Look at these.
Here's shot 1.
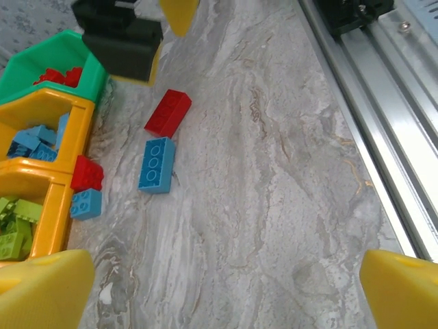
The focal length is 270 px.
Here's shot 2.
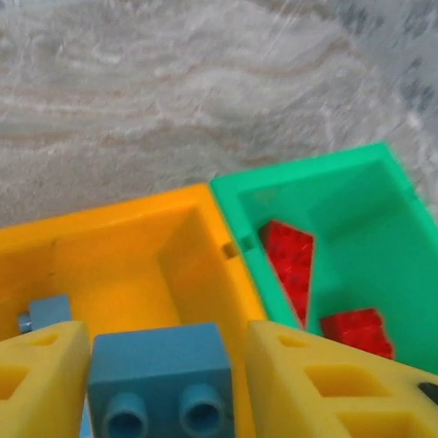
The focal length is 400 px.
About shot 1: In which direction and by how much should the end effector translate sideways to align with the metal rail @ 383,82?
161 mm to the right
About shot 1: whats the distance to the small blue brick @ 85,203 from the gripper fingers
295 mm
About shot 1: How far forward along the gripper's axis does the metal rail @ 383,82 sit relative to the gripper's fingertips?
214 mm
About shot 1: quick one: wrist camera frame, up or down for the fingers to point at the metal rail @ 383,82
up
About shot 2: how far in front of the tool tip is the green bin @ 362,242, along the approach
149 mm
